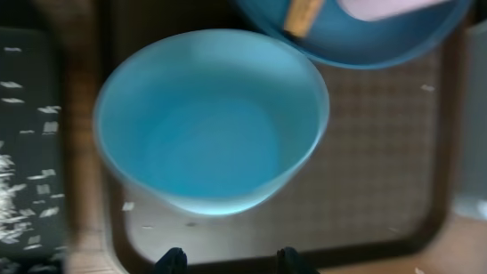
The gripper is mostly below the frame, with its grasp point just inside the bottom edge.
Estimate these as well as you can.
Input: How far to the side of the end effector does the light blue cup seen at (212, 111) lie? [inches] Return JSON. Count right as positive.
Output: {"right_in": -0.4}
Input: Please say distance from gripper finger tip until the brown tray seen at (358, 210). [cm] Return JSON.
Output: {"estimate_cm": 19.8}
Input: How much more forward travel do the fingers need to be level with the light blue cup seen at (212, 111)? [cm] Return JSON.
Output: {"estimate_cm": 11.6}
